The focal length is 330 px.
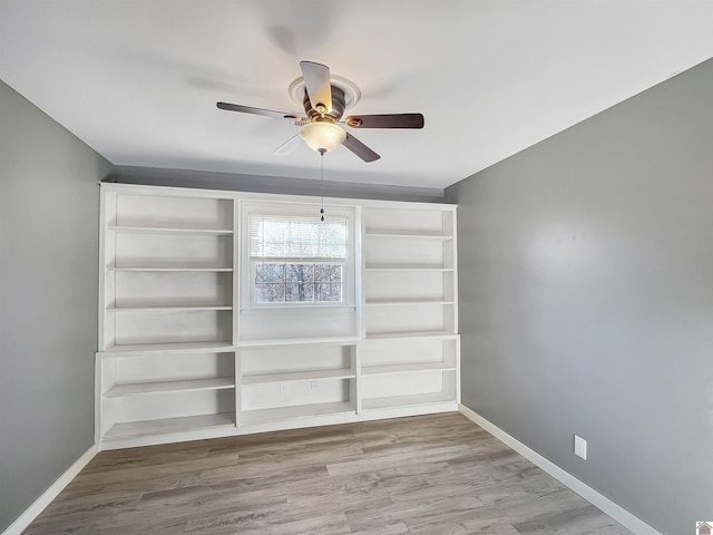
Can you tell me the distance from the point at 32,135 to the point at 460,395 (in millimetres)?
4107

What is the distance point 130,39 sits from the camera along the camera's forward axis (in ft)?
4.79

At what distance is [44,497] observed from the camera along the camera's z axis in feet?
6.85

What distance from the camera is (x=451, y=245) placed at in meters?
3.77

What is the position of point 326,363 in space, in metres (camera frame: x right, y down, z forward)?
(-0.31, 1.03, 3.56)

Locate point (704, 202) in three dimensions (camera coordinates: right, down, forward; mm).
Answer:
(1690, -316, 1625)

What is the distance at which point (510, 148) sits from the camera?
9.00ft

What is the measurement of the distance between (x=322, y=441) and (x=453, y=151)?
277 cm

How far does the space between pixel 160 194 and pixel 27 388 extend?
1736 mm

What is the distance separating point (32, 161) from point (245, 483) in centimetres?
249

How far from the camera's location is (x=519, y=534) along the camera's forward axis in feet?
6.26

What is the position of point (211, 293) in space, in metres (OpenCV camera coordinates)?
(-1.43, 0.26, 3.29)

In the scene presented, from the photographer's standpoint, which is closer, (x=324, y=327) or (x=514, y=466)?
(x=514, y=466)

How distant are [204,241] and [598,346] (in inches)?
132

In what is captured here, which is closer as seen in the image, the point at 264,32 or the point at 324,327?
the point at 264,32

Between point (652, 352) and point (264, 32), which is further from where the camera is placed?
point (652, 352)

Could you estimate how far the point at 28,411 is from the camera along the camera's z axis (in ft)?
6.43

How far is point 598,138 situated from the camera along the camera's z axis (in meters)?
2.14

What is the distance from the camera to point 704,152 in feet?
5.33

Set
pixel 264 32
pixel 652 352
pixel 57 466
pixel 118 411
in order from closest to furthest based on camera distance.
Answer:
pixel 264 32 < pixel 652 352 < pixel 57 466 < pixel 118 411

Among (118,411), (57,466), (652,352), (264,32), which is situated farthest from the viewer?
(118,411)

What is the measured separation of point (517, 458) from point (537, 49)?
283cm

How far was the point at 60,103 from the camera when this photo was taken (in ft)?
6.50
